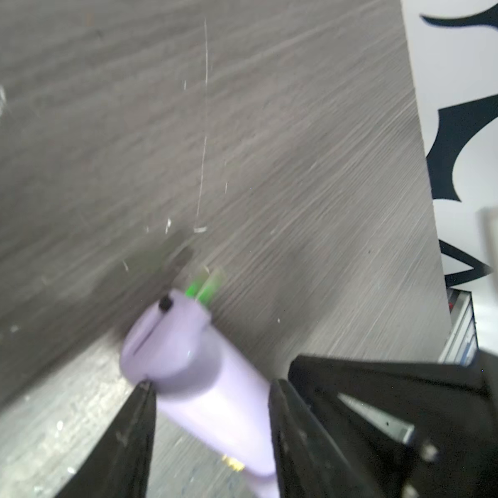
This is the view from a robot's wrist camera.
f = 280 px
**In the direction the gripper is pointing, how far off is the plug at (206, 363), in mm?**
10 mm

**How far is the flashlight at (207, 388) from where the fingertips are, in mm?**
5 mm

